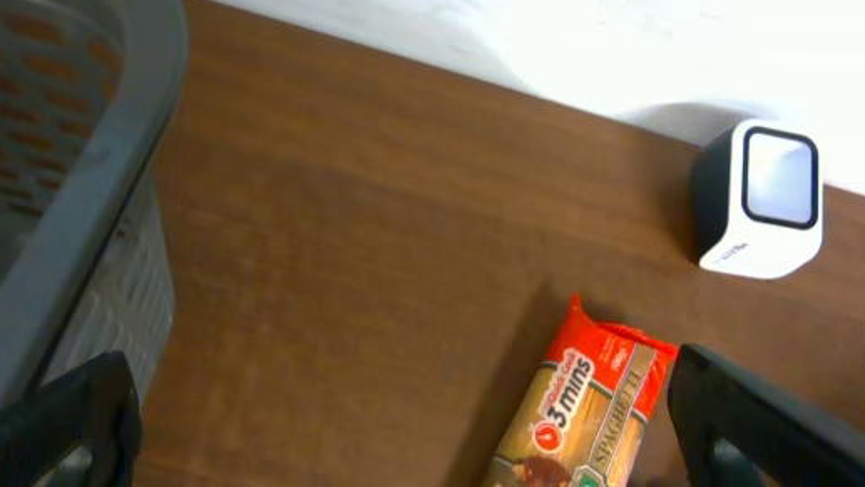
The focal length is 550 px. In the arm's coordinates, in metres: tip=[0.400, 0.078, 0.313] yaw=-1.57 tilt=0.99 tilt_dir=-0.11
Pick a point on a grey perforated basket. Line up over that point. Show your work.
Grey perforated basket: at (27, 20)
Where the gripper would land: (323, 468)
Error right in the image ≈ -0.148 m
Error up in the image ≈ 0.155 m
Image right, in the arm's axes = (cos(yaw), sin(yaw)) = (cos(-1.57), sin(-1.57)) = (0.001, -1.000)
Image up, in the arm's axes = (-sin(yaw), cos(yaw)) = (1.000, 0.001)
Move = error right × image right + error up × image up = -0.148 × (0.001, -1.000) + 0.155 × (1.000, 0.001) = (0.155, 0.148) m
New position = tip + move = (0.400, 0.078) + (0.155, 0.148) = (0.555, 0.226) m
Distance to move = √(0.155² + 0.148²) = 0.214 m
Already lined up (within 0.02 m)? 0.214 ≥ 0.02, so no
